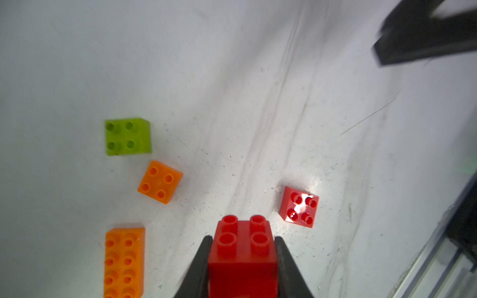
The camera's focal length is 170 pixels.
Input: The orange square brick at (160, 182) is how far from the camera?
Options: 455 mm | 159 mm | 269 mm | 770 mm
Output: 159 mm
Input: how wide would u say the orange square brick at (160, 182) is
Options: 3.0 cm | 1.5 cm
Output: 3.0 cm
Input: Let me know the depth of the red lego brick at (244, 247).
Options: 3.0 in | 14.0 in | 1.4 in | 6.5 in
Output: 3.0 in
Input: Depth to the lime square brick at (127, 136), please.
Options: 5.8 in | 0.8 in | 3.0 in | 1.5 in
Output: 5.8 in
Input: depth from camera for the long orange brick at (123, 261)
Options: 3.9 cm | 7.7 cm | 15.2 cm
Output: 15.2 cm
